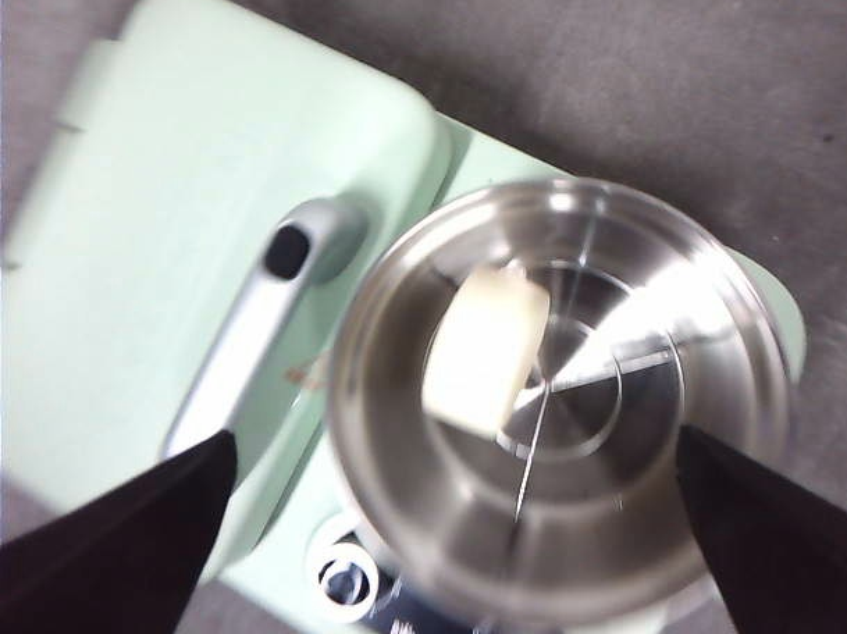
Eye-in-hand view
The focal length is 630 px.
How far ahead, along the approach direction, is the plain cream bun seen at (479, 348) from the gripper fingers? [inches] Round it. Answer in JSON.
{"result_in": 4}
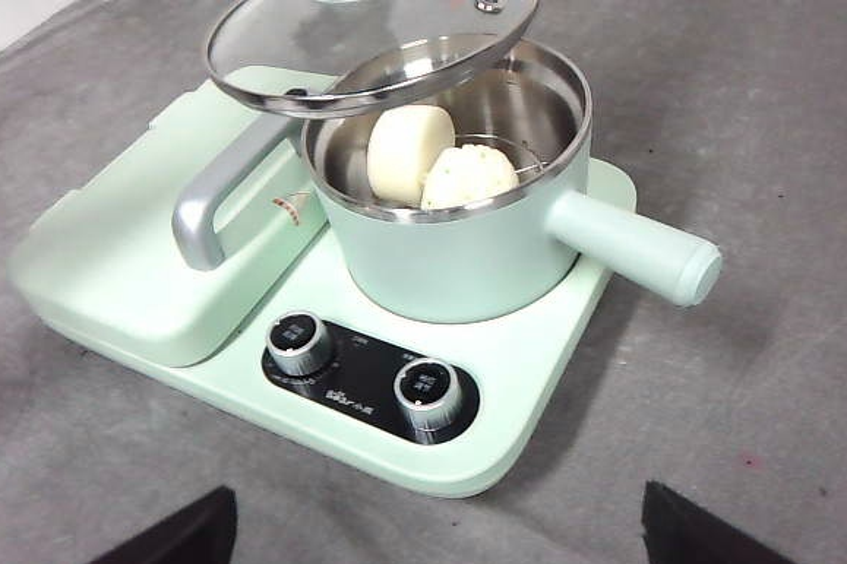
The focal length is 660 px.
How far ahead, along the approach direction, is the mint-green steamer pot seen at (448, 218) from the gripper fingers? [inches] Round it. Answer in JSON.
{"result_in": 8}
